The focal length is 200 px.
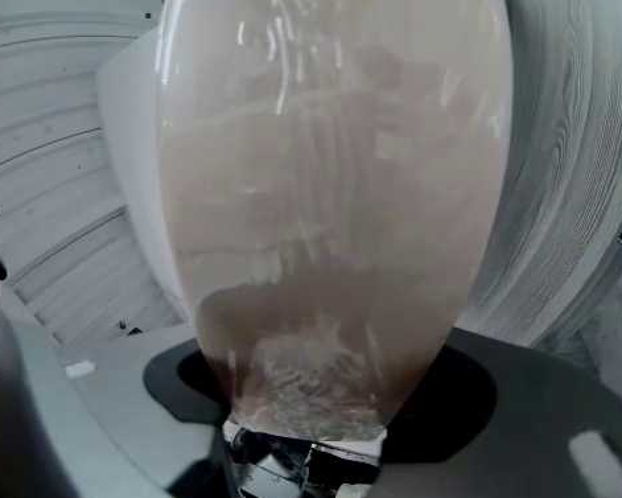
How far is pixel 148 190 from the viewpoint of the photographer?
1.009m

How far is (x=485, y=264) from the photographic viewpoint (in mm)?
324

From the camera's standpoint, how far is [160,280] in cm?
178.9

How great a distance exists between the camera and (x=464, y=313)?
1.108ft

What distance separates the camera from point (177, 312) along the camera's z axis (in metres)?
2.120
